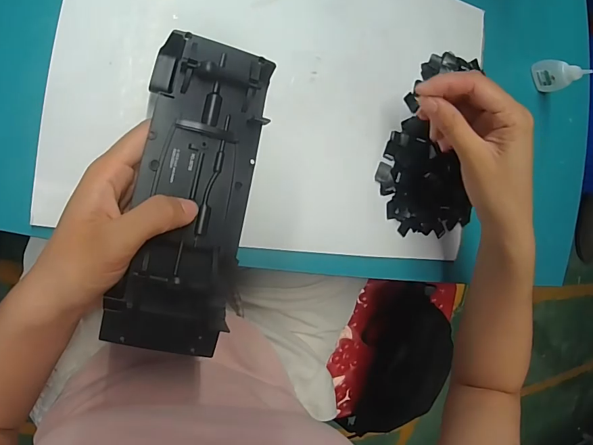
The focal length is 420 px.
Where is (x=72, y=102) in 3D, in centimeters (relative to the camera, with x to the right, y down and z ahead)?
(-15.1, -8.2, 24.7)

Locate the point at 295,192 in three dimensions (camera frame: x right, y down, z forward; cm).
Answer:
(-0.1, -2.2, 32.1)

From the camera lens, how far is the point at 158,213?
202 millimetres

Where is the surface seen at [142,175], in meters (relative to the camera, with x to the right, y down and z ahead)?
(-0.085, -0.026, 0.221)

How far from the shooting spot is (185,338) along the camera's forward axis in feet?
0.774

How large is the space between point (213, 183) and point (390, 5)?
232mm

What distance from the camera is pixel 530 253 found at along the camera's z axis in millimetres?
286

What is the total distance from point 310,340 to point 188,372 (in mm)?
158

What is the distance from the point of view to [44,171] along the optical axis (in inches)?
9.78

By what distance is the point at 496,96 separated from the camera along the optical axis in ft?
0.821

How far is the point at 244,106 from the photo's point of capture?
251 mm

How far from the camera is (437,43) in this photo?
1.158 feet

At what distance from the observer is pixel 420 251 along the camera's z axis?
0.376m

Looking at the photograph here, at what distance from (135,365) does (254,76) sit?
269 mm

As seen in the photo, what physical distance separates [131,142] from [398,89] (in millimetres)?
232

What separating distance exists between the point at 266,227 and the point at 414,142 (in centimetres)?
14.5

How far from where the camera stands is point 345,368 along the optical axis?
2.284 ft

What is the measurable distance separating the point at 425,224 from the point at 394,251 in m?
0.041
